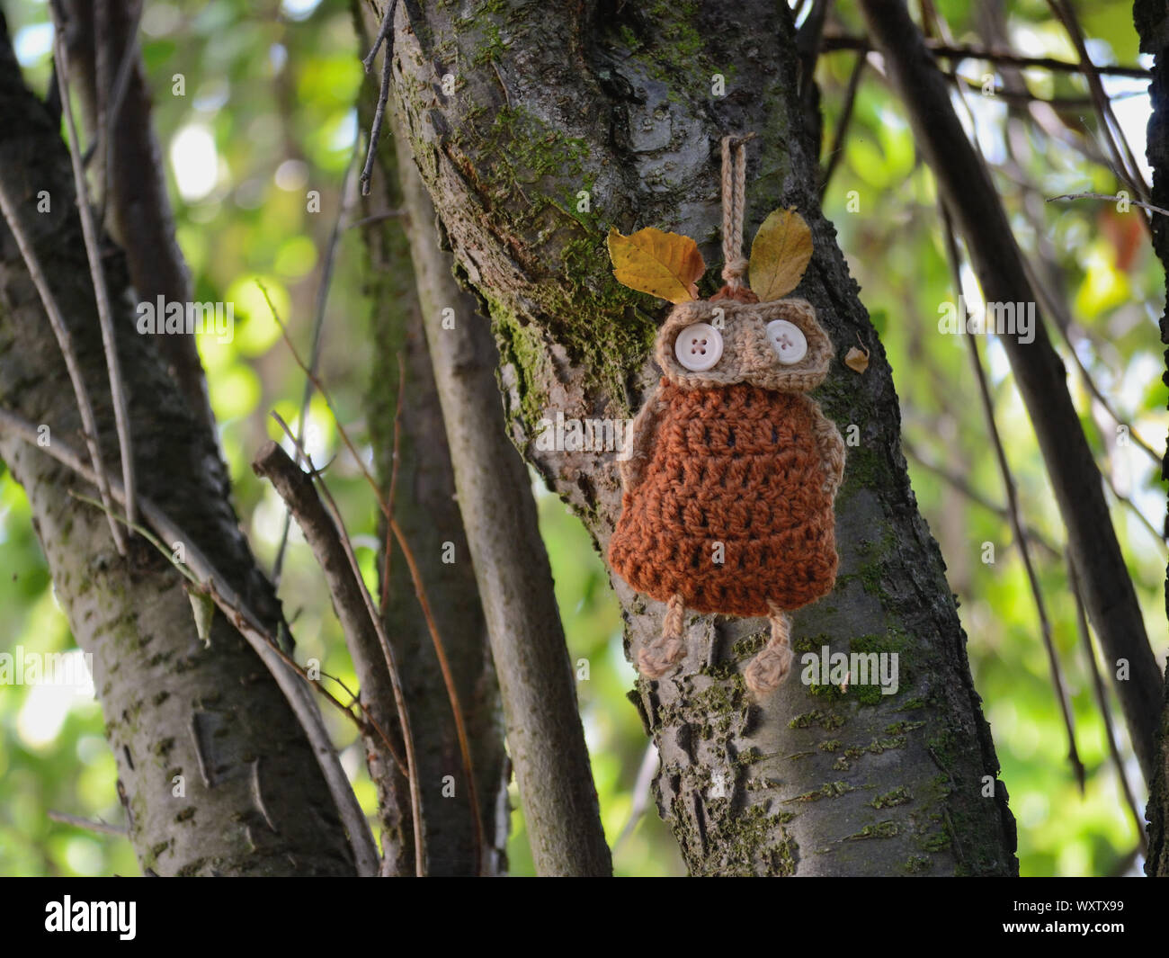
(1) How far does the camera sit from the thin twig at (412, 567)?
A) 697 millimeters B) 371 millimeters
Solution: A) 697 millimeters
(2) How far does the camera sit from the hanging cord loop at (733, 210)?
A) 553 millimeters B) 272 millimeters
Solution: A) 553 millimeters
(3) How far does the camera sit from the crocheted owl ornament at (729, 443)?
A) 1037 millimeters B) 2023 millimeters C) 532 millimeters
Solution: C) 532 millimeters
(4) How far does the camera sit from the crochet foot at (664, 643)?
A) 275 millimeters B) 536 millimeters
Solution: B) 536 millimeters
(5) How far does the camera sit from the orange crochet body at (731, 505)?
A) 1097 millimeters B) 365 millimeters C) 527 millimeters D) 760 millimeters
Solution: C) 527 millimeters
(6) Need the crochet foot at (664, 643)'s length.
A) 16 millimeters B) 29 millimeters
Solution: B) 29 millimeters
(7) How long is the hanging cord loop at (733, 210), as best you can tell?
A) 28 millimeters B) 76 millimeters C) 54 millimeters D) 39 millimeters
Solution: C) 54 millimeters
